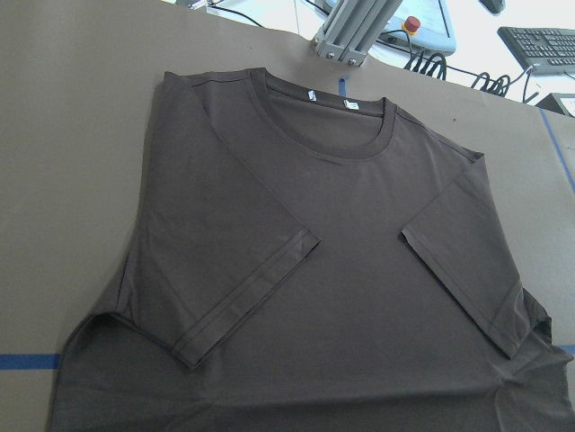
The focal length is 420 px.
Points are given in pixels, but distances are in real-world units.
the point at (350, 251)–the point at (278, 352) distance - 130 millimetres.
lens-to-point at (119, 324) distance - 314 millimetres.
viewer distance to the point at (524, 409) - 416 millimetres.
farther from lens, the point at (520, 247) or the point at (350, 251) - The point at (520, 247).
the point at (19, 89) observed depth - 370 millimetres.
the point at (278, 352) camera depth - 351 millimetres.
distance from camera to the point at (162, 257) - 350 millimetres.
